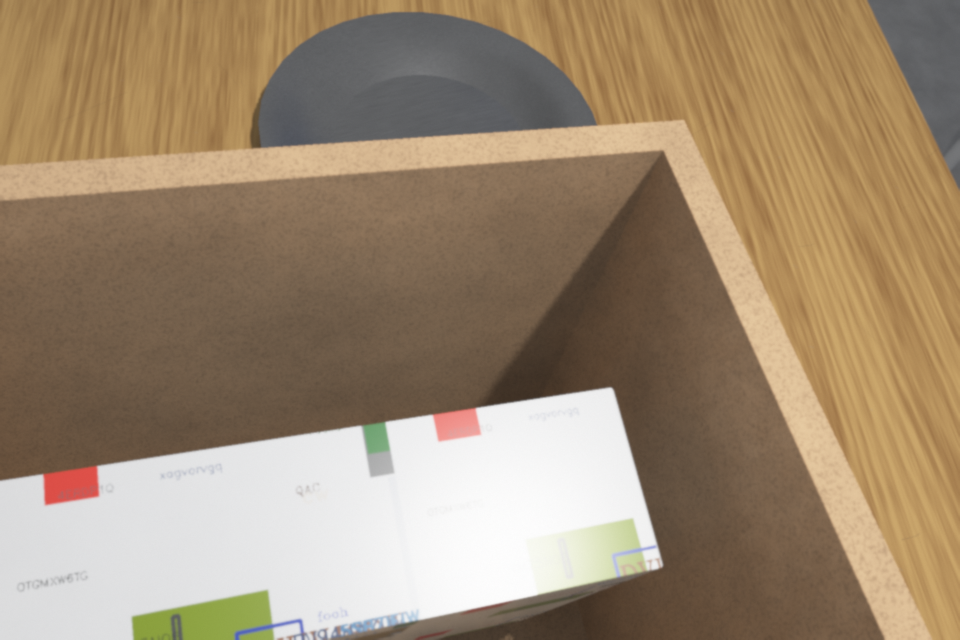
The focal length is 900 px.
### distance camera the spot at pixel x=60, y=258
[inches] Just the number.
10.7

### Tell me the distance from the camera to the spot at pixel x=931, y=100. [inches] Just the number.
74.3

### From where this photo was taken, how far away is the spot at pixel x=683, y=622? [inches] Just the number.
12.9

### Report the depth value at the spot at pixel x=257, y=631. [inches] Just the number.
9.6

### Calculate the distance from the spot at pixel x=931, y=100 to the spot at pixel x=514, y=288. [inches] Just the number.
72.9

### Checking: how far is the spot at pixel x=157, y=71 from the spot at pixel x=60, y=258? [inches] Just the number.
13.5

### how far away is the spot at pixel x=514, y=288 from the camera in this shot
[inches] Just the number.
13.8

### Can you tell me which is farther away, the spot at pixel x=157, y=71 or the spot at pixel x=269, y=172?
spot at pixel x=157, y=71

